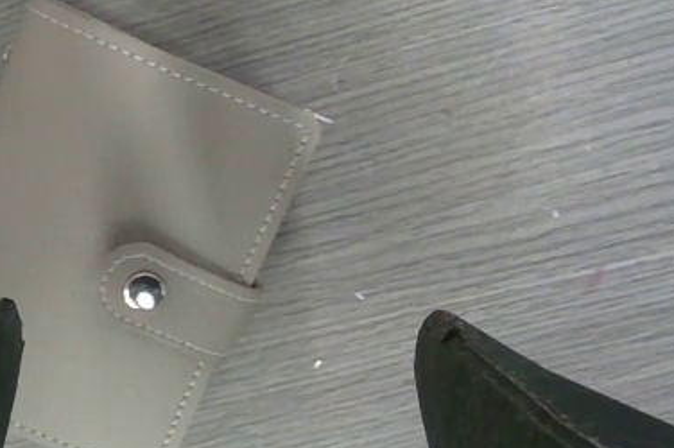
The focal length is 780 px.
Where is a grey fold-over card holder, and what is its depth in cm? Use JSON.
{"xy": [142, 158], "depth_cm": 19.8}
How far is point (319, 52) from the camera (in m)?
0.196
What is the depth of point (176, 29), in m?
0.195
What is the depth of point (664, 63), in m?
0.195
